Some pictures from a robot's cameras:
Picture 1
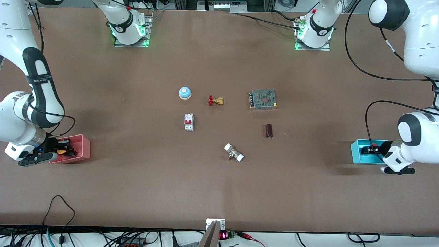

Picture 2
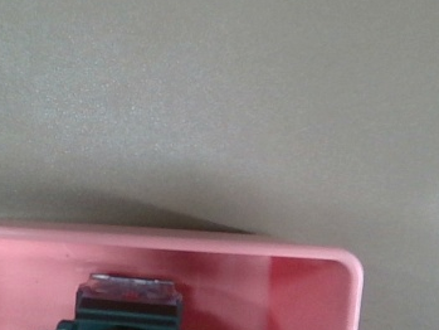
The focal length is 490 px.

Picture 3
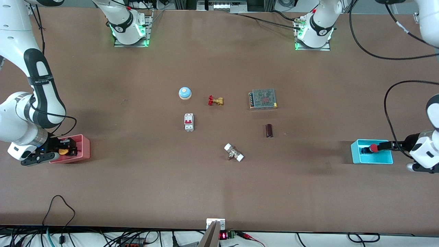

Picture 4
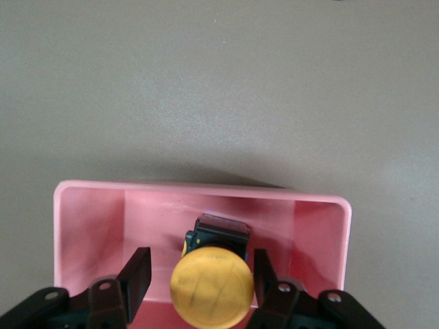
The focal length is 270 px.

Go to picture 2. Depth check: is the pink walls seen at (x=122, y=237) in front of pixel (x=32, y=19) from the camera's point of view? Yes
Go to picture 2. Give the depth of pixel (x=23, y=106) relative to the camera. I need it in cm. 19.5 cm
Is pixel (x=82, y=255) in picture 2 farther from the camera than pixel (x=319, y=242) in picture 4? Yes
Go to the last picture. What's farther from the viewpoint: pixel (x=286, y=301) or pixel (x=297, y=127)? Pixel (x=297, y=127)
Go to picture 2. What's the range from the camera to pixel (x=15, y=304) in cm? 19.3 cm
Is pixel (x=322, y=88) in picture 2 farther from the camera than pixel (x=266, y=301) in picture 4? Yes
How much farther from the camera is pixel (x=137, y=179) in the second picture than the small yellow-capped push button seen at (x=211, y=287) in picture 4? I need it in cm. 8.6 cm
